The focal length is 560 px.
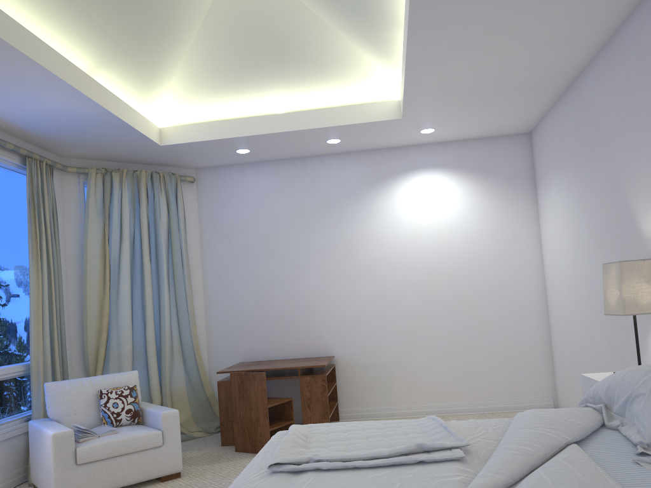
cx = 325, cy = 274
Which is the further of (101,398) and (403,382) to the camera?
(403,382)

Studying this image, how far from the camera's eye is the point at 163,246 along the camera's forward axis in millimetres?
5095

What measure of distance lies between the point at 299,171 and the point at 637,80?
3058 mm

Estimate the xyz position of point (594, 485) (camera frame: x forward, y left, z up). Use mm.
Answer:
(1445, -690, -543)

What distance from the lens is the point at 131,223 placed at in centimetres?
496

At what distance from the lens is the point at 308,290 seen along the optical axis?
5.32 meters

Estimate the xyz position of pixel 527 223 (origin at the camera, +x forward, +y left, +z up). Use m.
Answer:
(5.11, -1.84, 0.46)

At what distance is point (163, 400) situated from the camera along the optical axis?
4946mm

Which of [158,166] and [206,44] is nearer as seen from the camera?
[206,44]

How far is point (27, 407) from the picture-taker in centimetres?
410

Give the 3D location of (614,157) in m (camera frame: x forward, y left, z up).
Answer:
(3.36, -1.73, 0.70)

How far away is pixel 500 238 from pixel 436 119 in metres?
1.30

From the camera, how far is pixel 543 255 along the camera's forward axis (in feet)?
16.6

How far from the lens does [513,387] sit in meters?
5.06

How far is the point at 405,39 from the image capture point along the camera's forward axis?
3183 millimetres

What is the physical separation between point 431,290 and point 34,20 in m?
3.66

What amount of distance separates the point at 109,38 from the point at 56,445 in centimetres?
254

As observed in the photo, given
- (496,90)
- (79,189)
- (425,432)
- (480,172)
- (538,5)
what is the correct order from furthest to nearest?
(480,172), (79,189), (496,90), (538,5), (425,432)

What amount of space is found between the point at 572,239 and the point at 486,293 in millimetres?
1060

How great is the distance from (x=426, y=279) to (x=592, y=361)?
162 centimetres

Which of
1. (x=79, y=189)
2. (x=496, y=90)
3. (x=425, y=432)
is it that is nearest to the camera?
(x=425, y=432)

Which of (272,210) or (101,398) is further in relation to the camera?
(272,210)

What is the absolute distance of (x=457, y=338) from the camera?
514 cm
